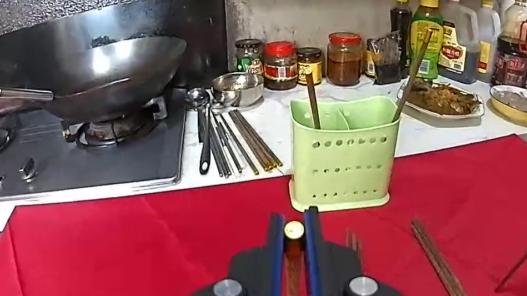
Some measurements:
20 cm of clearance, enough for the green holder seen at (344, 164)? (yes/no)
Yes
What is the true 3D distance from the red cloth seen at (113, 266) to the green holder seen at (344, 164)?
32.6 cm
